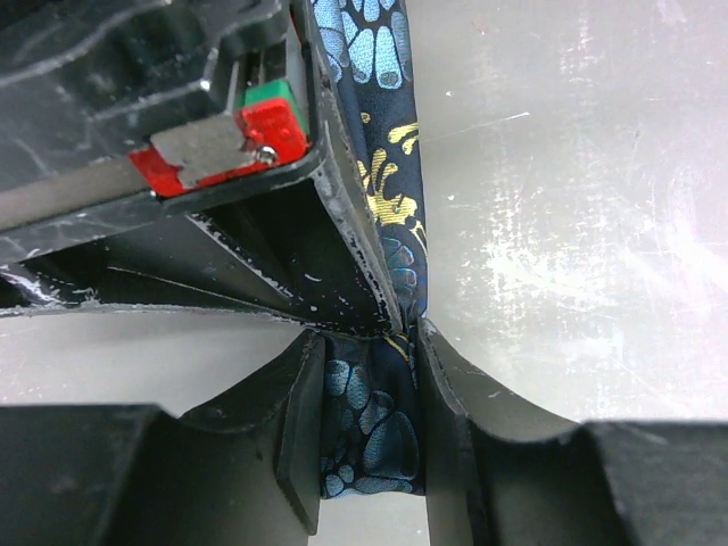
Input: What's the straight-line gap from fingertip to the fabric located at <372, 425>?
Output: Estimated at 3.3 cm.
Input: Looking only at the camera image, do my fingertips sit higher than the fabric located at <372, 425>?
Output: Yes.
